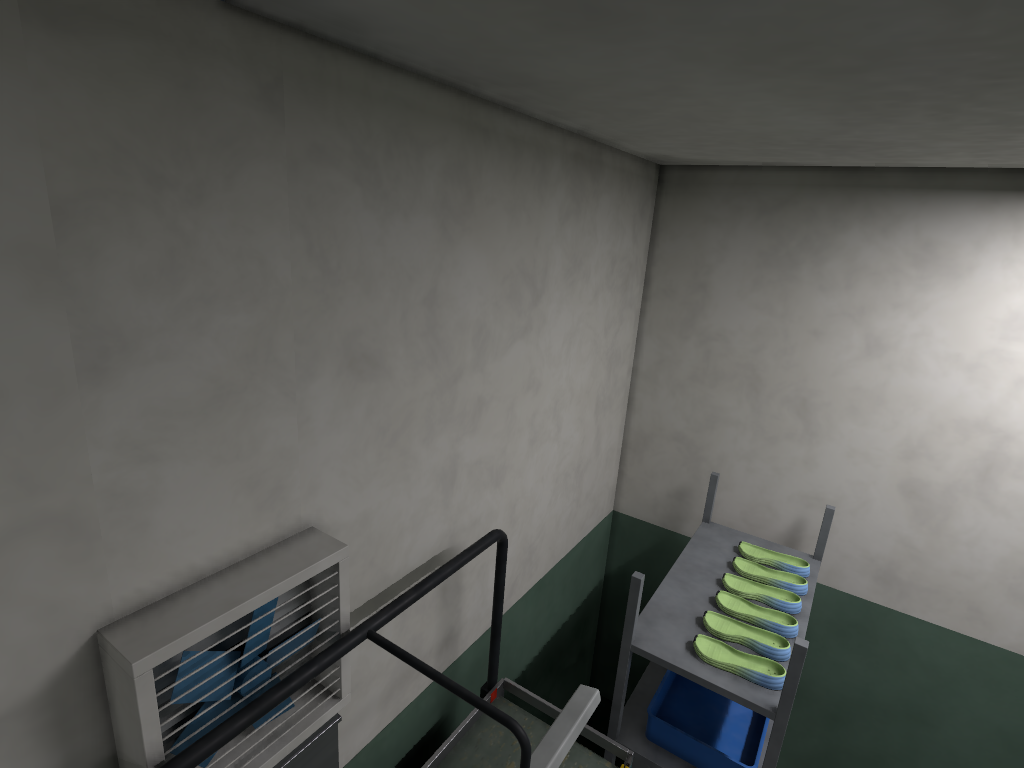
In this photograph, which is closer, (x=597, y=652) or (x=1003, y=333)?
(x=1003, y=333)

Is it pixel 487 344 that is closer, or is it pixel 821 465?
pixel 487 344

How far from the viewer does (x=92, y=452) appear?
0.764 metres

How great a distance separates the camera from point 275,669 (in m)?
1.104

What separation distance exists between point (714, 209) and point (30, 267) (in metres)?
2.147

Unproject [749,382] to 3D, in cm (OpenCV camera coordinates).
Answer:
(97.3, -0.6, 226.3)

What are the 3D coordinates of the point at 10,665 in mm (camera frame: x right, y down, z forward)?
(-668, 375, 736)

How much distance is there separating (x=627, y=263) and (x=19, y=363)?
193.2 centimetres

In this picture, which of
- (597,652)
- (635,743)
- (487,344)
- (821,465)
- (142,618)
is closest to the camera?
(142,618)

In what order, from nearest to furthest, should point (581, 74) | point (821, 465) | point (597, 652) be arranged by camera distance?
point (581, 74), point (821, 465), point (597, 652)

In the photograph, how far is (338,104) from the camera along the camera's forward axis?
3.180ft

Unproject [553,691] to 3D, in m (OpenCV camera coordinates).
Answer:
(0.193, 1.428, 2.567)

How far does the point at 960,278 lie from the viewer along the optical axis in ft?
6.009

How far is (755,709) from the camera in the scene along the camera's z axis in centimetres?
143.5

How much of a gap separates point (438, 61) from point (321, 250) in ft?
1.325

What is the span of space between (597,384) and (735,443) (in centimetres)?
66.3

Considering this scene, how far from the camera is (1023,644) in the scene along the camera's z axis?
6.345 ft

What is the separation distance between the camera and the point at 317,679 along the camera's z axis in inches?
46.71

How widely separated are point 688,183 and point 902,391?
1.114m

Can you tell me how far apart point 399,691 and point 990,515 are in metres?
2.042

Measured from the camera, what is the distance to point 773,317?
216.6 centimetres

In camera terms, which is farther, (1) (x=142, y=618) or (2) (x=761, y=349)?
(2) (x=761, y=349)

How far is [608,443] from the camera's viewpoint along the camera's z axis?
2.481m
